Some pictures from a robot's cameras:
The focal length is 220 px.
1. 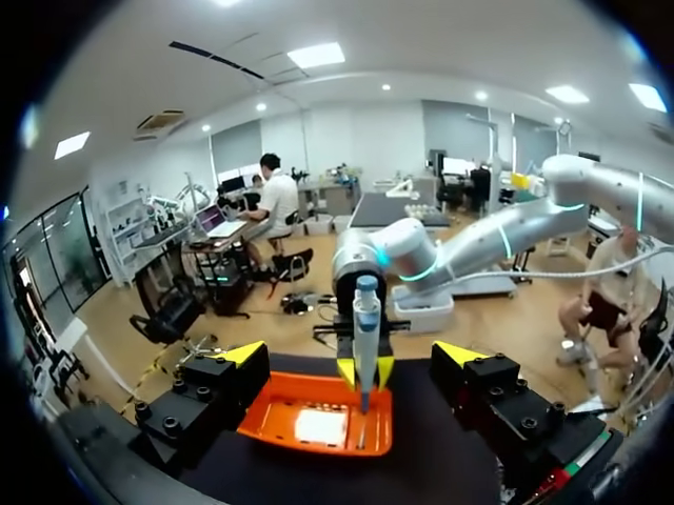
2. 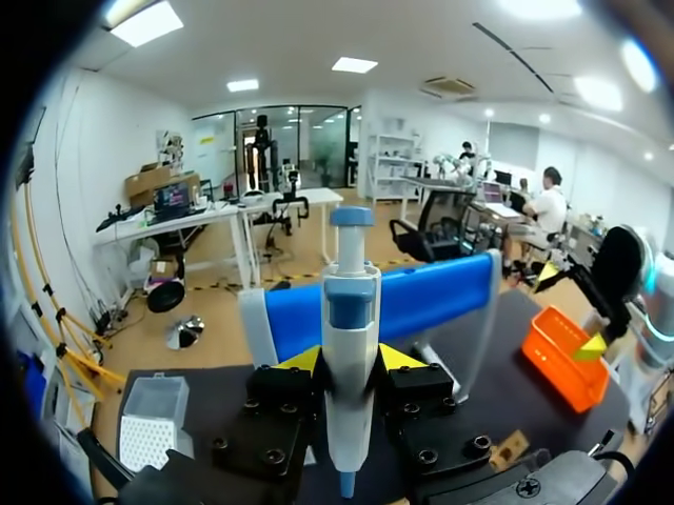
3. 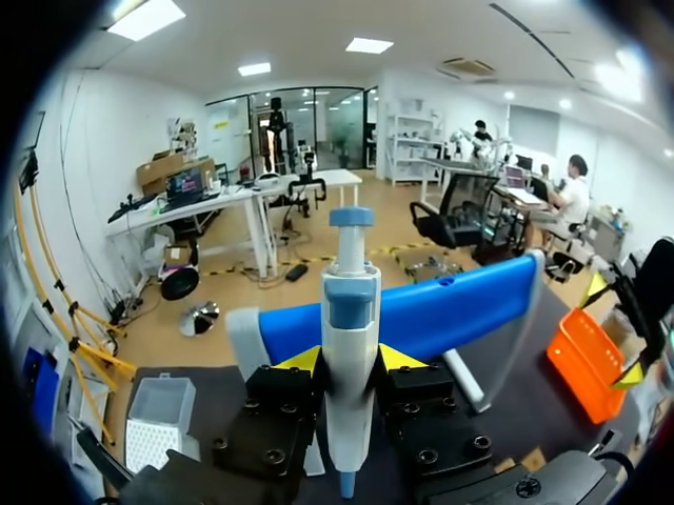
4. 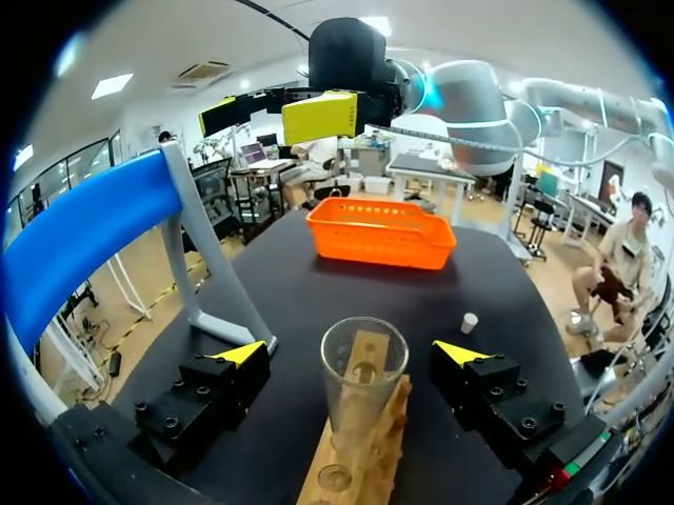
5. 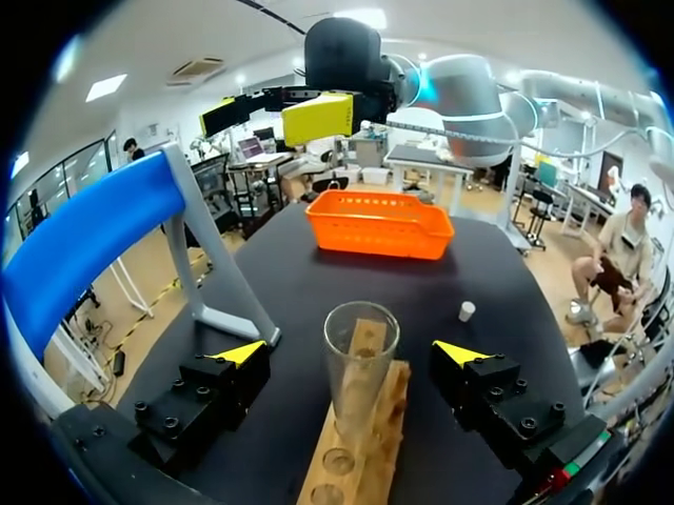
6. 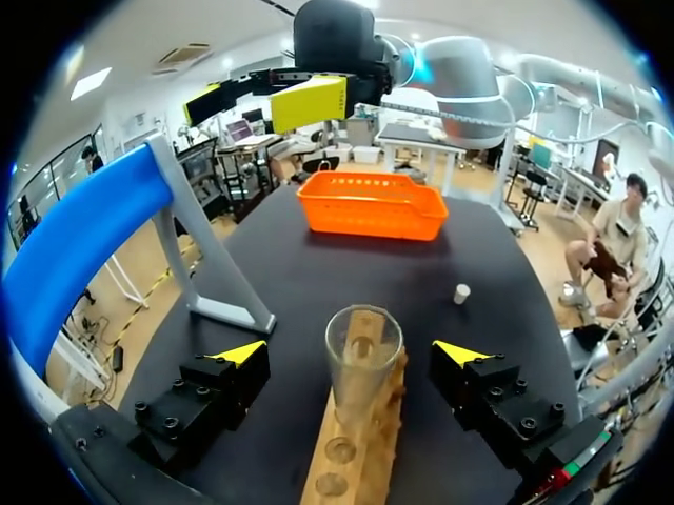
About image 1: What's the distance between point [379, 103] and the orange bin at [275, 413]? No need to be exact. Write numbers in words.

seventeen feet

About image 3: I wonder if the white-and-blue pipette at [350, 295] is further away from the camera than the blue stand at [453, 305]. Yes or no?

no

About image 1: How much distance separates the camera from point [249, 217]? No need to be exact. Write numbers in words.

seven feet

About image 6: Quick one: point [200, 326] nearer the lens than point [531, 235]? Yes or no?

yes

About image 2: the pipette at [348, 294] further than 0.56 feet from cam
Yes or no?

no

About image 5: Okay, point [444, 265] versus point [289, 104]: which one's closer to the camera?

point [289, 104]

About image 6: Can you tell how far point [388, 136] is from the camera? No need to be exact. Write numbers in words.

five feet

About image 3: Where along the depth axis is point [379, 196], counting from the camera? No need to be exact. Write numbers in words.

twelve feet

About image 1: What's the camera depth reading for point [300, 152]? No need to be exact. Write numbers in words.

fifteen feet

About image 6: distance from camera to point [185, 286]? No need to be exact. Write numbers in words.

one foot

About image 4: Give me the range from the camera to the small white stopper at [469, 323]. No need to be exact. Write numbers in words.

one foot

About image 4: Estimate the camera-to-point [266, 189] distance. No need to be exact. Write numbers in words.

eight feet

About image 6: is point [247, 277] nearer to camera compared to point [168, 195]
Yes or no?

no

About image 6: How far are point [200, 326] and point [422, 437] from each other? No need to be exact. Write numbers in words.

one foot

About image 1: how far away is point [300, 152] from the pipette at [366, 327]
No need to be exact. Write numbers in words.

seventeen feet

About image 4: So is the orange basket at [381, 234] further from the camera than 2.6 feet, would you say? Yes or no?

no

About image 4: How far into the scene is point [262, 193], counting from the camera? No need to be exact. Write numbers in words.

nine feet

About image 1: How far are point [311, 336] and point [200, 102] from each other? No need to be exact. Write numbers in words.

twelve feet

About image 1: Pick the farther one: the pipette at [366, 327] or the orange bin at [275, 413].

the orange bin

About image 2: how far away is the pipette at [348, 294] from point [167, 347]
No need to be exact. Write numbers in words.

six feet

